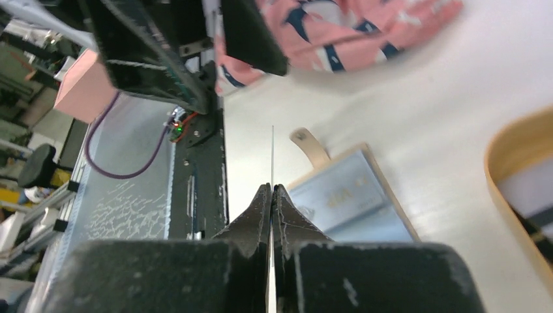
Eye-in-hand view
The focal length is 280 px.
The image puts point <38, 184> at a depth of 1.786 m.
The image puts point <233, 230> at a depth of 0.085 m.
The image puts point <435, 115> at a depth of 0.268 m.
